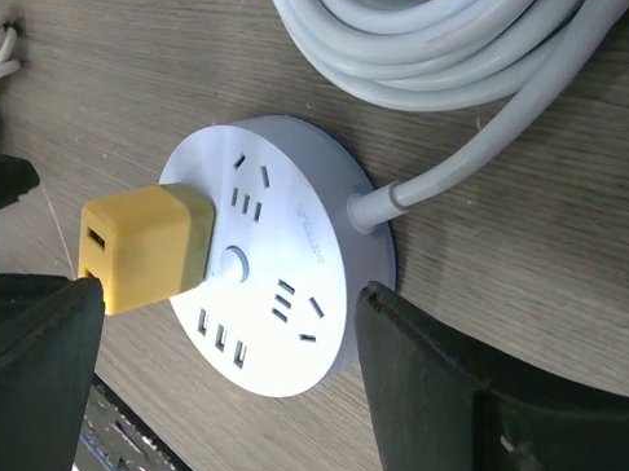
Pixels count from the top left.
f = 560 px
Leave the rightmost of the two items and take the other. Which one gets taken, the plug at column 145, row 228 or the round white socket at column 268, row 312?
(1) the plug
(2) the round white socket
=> (1)
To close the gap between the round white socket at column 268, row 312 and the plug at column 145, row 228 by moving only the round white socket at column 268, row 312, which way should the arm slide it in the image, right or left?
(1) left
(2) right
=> (1)
